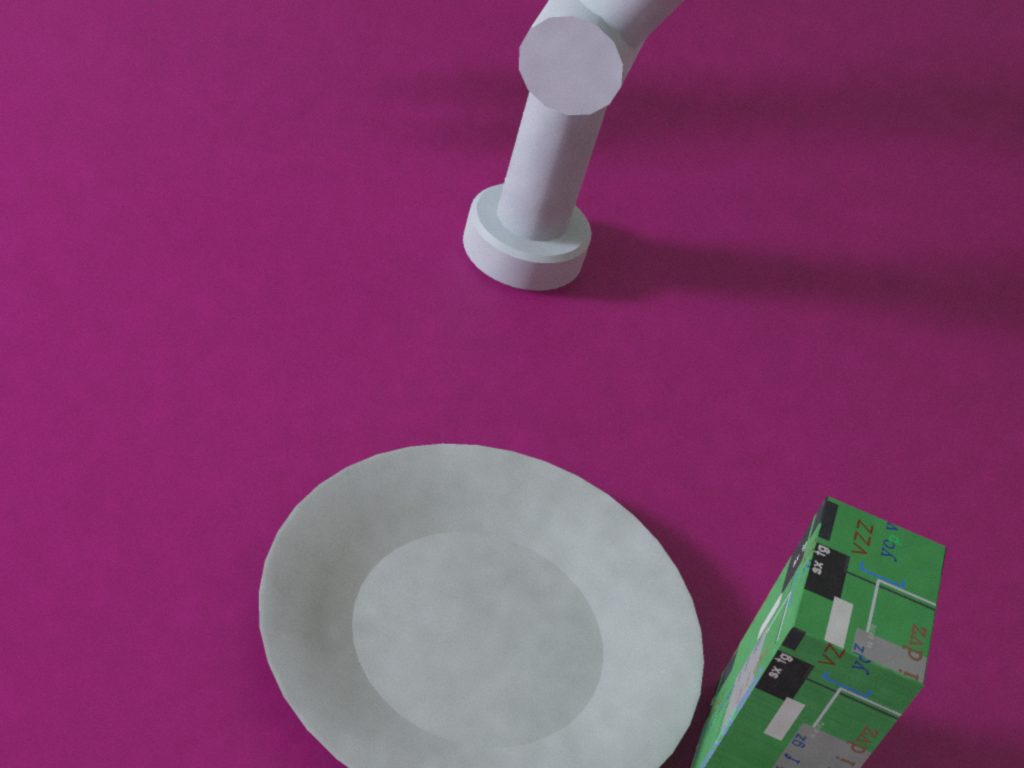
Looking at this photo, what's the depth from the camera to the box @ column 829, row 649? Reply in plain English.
About 64.4 cm from the camera.

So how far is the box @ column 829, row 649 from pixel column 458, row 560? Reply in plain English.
About 27.2 cm apart.

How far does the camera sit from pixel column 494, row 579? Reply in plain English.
Somewhere near 84.4 cm.

